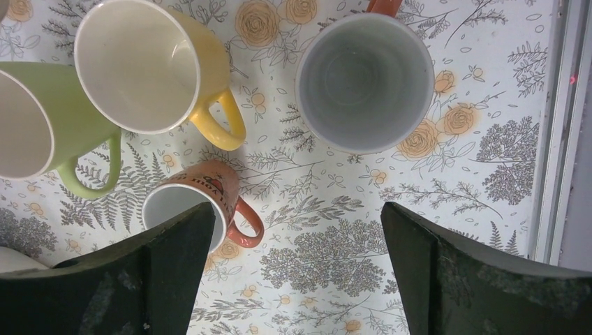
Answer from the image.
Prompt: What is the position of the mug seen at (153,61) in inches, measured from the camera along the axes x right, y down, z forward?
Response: (-5.0, -3.8, 10.4)

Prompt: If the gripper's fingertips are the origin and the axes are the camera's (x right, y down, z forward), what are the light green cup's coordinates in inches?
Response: (-6.5, -1.9, 2.1)

